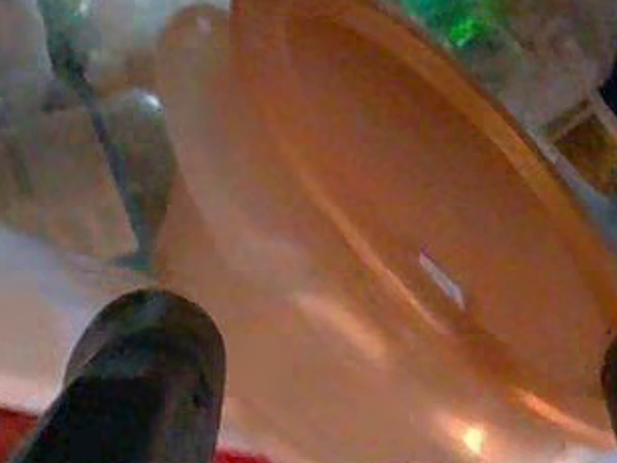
- Could you estimate how far the point at (34, 438) is from the camera in inches? Just the number.
= 2.7
- Would you say the point at (494, 420) sits under 4 inches away from the camera? Answer yes or no.
= No.
- Is the point at (428, 332) less than 3 inches out from the lens? Answer yes or no.
= No.
